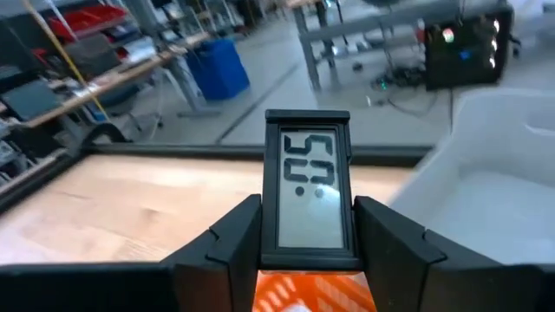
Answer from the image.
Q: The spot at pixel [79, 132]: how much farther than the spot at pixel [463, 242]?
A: ~205.7 cm
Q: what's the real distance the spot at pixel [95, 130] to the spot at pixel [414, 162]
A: ~69.0 cm
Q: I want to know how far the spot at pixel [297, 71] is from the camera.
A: ~348.6 cm
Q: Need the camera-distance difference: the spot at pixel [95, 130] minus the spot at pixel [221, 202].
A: ~30.8 cm
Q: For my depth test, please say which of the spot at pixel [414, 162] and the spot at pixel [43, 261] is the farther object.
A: the spot at pixel [43, 261]
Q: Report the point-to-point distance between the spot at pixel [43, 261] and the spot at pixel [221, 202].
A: ~25.2 cm
